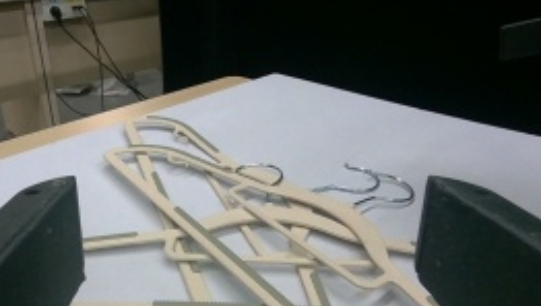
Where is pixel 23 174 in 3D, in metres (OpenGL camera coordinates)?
(-0.243, -0.021, -0.414)

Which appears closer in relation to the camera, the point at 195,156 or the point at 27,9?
the point at 195,156

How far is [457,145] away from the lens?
526 millimetres

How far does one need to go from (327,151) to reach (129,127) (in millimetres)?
230

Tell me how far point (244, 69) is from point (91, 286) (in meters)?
1.296

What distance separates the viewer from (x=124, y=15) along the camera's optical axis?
5.733 feet

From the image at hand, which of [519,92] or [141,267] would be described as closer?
[141,267]

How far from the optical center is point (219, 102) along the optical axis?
622mm

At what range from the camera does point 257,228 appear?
360 millimetres

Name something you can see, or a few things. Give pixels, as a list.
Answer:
- hangers (263, 263)

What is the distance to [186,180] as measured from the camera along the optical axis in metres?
0.423

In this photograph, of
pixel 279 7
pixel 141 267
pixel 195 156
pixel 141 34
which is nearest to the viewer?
pixel 141 267

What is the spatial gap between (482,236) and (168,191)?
1.135 ft

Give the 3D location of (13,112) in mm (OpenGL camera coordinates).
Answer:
(-1162, 184, -1901)

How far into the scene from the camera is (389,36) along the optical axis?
1.135m

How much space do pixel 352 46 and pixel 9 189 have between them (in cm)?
98.8

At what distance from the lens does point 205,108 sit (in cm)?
59.7

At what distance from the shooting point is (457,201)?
0.093 metres
